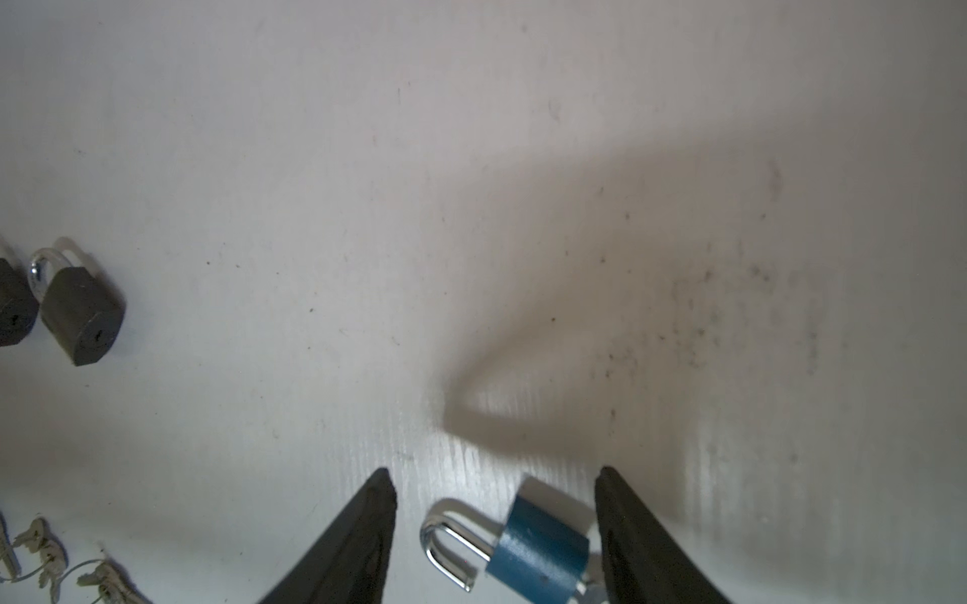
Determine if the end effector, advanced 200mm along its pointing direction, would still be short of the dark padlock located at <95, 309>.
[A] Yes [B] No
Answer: B
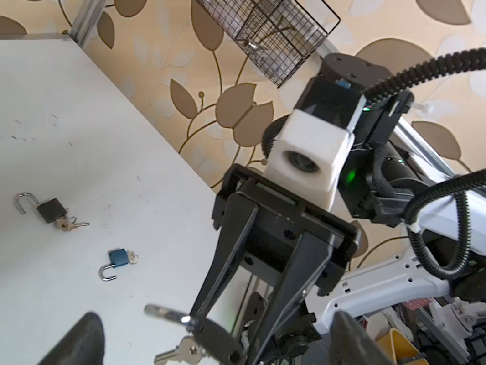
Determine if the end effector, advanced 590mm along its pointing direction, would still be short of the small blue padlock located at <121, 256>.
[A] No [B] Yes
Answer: A
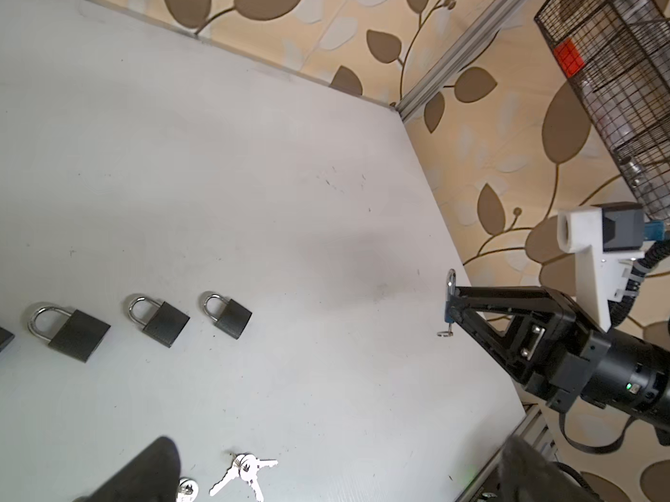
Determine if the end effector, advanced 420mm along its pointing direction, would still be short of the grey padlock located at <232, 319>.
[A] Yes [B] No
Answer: B
